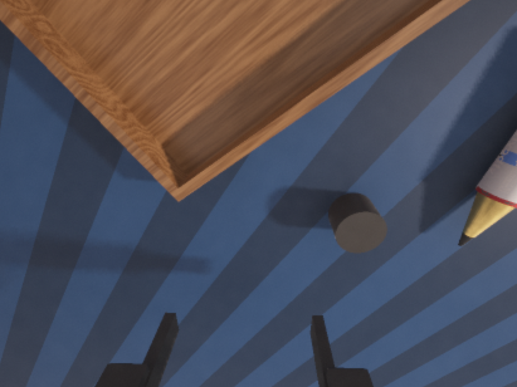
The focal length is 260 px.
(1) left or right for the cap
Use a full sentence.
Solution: With the gripper as reference, the cap sits to the right.
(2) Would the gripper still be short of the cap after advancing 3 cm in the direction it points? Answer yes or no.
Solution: No
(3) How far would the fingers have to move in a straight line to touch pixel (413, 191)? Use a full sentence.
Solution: The Euclidean distance from the gripper fingertips to pixel (413, 191) is 10.6 cm.
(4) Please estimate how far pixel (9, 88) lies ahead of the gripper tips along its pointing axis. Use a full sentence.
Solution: In the pointing direction, the distance still to close between the jaws and pixel (9, 88) is 3.1 cm.
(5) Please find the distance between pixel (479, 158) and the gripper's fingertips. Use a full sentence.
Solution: Distance from the claw tips to pixel (479, 158) is estimated at 13.6 cm.
